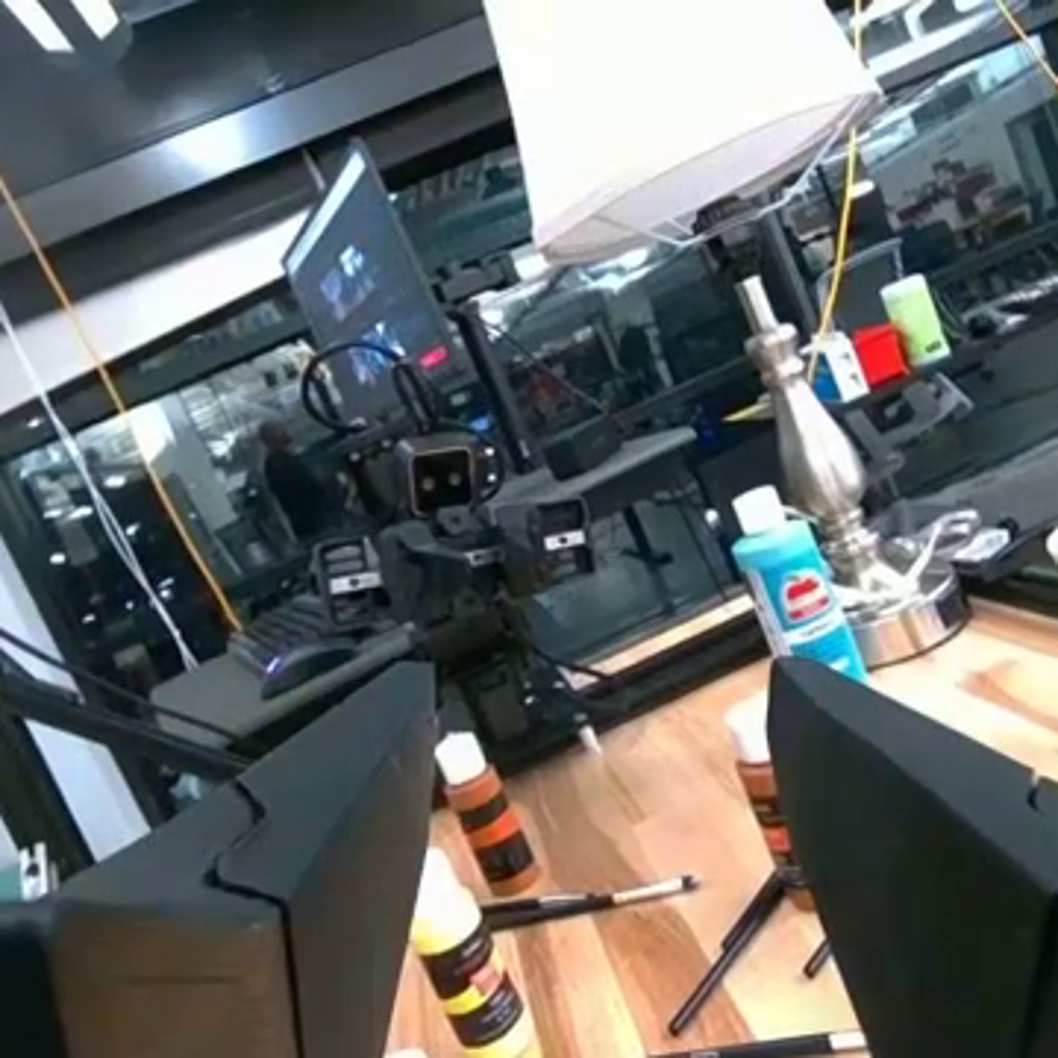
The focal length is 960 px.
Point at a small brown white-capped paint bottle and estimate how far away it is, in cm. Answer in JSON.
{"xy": [471, 783], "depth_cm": 57.4}
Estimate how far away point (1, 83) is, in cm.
314.0
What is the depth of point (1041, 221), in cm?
370.1
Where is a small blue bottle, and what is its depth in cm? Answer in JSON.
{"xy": [780, 556], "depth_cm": 58.8}
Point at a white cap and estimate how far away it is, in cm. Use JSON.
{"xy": [759, 504], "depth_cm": 61.6}
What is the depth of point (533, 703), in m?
0.785
